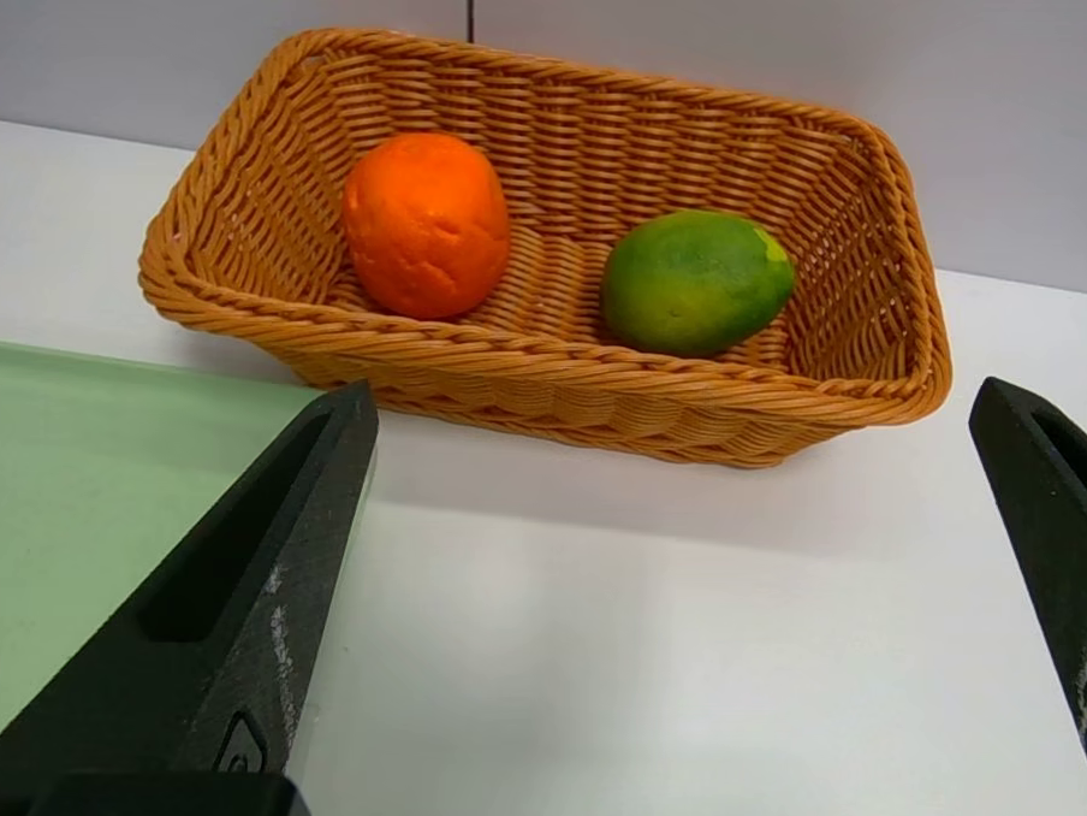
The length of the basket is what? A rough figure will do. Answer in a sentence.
The real-world length of the basket comes to approximately 12 inches.

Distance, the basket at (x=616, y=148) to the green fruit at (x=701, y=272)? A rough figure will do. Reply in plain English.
Straight-line distance, the basket at (x=616, y=148) to the green fruit at (x=701, y=272): 4 inches.

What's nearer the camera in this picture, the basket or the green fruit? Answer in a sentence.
Between the basket and the green fruit, the one more in the foreground is the green fruit.

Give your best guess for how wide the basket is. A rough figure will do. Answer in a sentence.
The basket has a width of 7 inches.

